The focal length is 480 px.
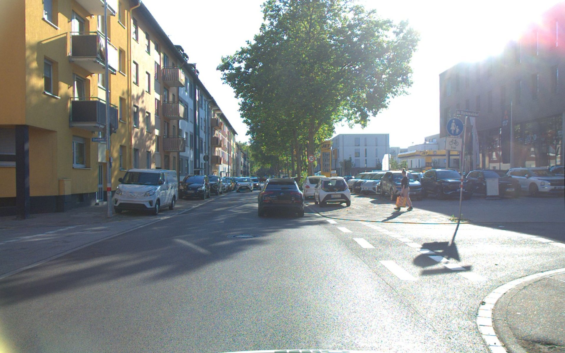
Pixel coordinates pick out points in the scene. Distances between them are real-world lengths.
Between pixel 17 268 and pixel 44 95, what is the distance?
41.3 ft

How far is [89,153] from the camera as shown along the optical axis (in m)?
23.7

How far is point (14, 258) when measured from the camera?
30.3ft

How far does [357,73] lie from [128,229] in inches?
841

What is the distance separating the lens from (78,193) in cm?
2204

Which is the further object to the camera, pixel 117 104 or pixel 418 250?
pixel 117 104

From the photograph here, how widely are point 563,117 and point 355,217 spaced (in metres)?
24.1

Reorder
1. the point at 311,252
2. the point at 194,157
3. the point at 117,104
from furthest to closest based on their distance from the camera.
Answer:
the point at 194,157 > the point at 117,104 > the point at 311,252

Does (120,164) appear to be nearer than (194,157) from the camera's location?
Yes

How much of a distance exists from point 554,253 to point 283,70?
24382 mm

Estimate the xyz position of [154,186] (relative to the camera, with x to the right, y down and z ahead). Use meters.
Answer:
(-5.70, 0.52, 20.41)

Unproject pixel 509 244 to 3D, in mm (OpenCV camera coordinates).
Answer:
(4738, 1437, 10124)

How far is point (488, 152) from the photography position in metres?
46.6

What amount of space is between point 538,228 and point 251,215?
388 inches

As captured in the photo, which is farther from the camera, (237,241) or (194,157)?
(194,157)

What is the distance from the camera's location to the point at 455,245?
1006 cm

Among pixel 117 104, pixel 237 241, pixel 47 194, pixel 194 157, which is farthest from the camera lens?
pixel 194 157

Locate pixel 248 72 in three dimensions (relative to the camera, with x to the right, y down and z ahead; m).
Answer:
(-2.99, -7.48, 36.91)

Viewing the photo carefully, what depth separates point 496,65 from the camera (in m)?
43.2

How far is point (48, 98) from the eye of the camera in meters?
19.2

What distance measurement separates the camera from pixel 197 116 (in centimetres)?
5740

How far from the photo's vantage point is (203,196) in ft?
108

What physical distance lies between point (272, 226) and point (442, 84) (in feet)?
157
